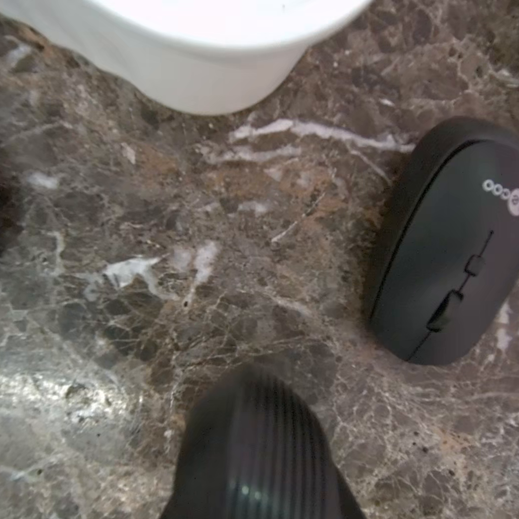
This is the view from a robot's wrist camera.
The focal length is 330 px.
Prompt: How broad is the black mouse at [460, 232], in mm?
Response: 58mm

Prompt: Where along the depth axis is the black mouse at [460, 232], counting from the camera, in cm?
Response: 12.5cm

